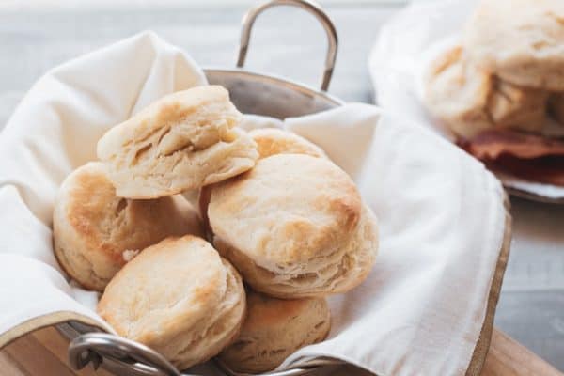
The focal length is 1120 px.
Q: What would you say the width of the biscuit at <293, 227> is?
A) 7.2 cm
B) 14.3 cm
C) 3.6 cm
A: A
